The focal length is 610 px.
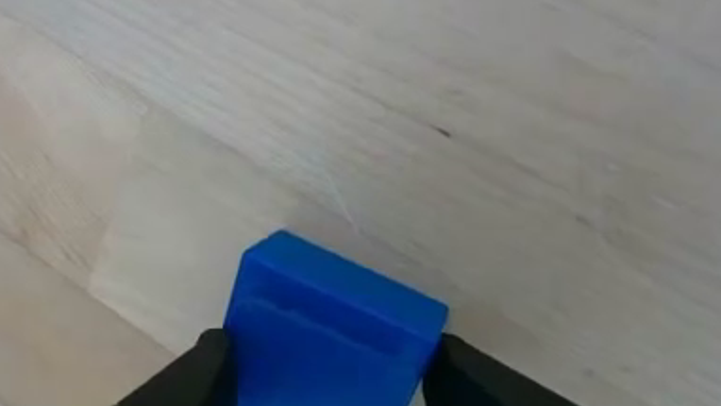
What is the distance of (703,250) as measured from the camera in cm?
8.6

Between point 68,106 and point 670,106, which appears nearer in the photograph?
point 670,106

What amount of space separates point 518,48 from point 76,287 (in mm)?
86

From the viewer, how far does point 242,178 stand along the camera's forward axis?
10.0cm

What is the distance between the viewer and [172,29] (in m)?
0.10

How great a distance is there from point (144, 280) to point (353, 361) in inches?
1.69

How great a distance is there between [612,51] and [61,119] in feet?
0.29

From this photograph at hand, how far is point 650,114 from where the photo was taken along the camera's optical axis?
84mm

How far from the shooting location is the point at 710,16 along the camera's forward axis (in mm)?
81

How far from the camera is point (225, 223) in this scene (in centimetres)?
10.2

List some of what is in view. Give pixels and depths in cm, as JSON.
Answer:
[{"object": "blue block", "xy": [323, 399], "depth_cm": 9.2}]

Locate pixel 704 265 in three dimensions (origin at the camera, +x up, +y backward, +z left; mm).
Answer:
(-8, -86, -44)

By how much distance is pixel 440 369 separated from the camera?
0.10 meters

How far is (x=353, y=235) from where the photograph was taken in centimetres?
9.7

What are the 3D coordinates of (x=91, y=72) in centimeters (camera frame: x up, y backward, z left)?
(2.3, -10.3, 4.7)

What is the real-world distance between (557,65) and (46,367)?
0.11 metres

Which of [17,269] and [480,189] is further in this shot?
[17,269]
